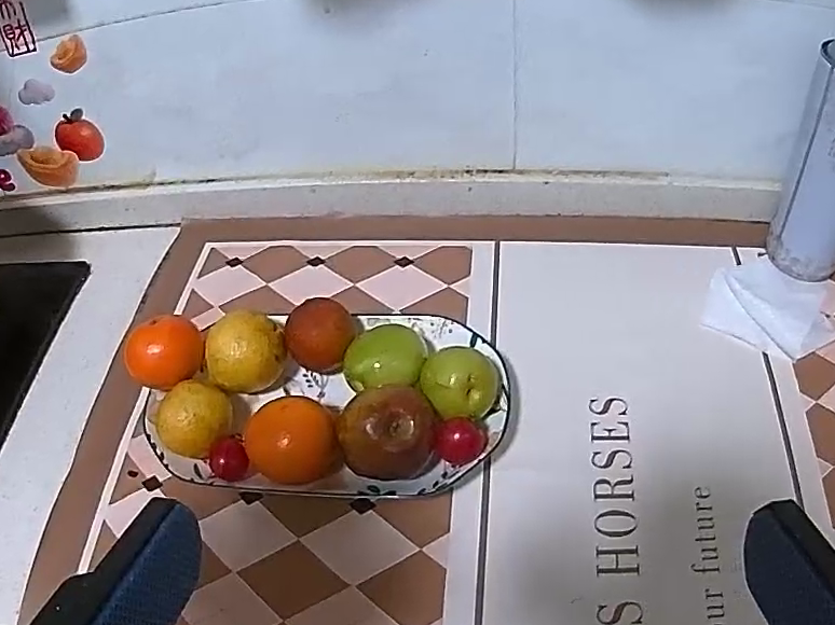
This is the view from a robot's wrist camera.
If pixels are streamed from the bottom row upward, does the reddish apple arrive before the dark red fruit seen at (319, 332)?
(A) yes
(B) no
(A) yes
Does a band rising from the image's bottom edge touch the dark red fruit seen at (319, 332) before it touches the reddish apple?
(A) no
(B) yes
(A) no
